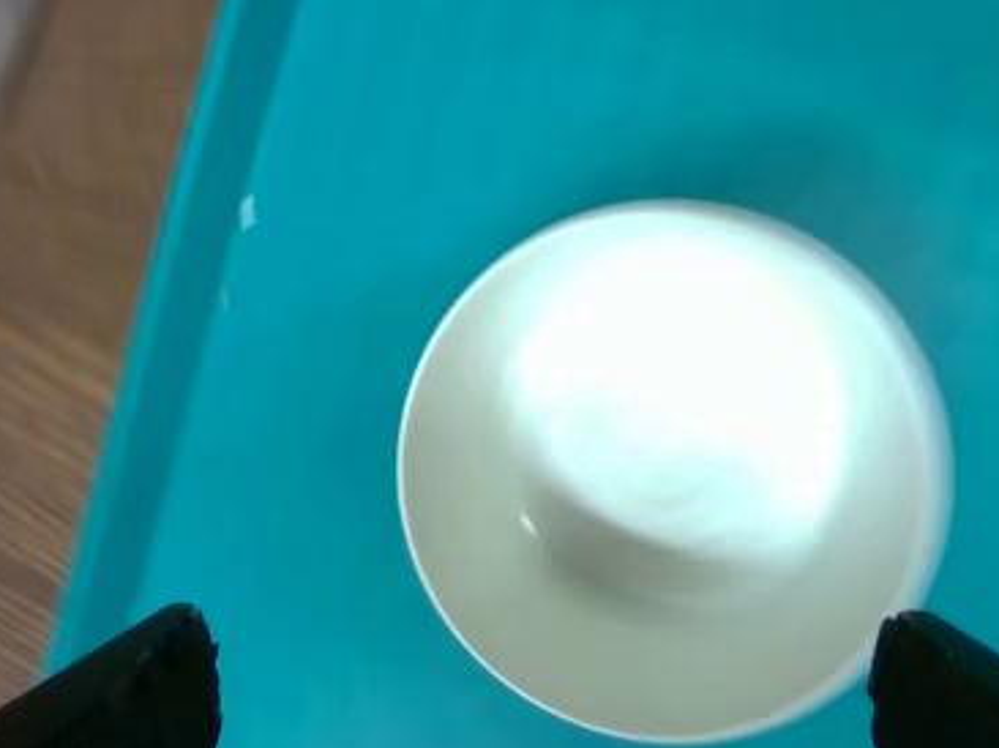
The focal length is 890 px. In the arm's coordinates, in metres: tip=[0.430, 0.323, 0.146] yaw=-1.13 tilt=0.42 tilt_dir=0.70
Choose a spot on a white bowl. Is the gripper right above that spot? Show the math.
White bowl: pixel (675, 457)
Where the gripper would land: (608, 449)
Error right in the image ≈ 0.019 m
Error up in the image ≈ -0.002 m
Image right, in the arm's axes = (cos(yaw), sin(yaw)) = (cos(-1.13), sin(-1.13)) = (0.427, -0.904)
Image up, in the arm's axes = (-sin(yaw), cos(yaw)) = (0.904, 0.427)
Move = error right * image right + error up * image up = 0.019 * (0.427, -0.904) + (-0.002) * (0.904, 0.427) = (0.006, -0.018) m
Target = tip + move = (0.430, 0.323) + (0.006, -0.018) = (0.436, 0.305) m
Distance to move = sqrt(0.006^2 + (-0.018)^2) = 0.019 m
Lined up (within 0.02 m)? 0.019 < 0.02, so yes
